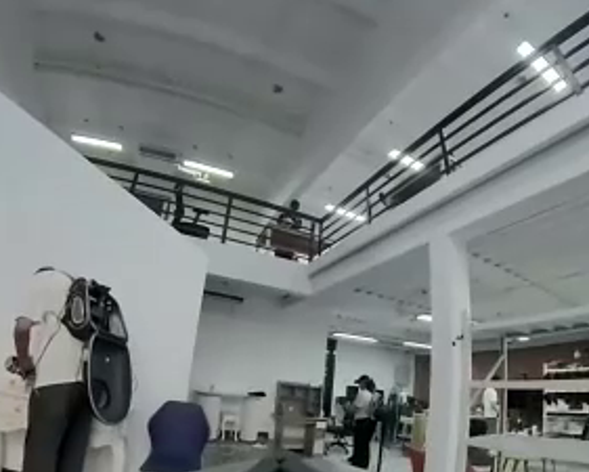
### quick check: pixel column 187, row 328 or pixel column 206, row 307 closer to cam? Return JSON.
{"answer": "pixel column 187, row 328"}

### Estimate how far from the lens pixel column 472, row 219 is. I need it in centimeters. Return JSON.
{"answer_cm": 249}

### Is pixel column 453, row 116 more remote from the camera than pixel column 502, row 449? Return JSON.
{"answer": true}

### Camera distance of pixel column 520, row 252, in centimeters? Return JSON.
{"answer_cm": 340}

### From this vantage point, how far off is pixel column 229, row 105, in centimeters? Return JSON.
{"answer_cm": 638}

